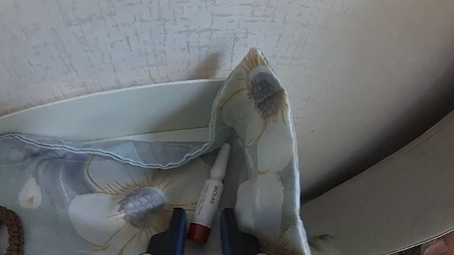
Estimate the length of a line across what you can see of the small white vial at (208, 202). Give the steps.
Real span ≈ 5.7 cm
Edge pixels: (194, 243), (229, 144)
Span in the image = √((229 − 194)² + (243 − 144)²) = 105 px
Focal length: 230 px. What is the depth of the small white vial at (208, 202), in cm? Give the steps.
Distance = focal length × real span ÷ span in the image = 230 × 5.7 ÷ 105 = 12.5 cm
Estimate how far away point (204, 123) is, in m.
0.16
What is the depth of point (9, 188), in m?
0.12
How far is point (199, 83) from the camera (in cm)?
13.2
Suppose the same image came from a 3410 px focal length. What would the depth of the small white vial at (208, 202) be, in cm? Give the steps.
Distance = focal length × real span ÷ span in the image = 3410 × 5.7 ÷ 105 = 185.1 cm
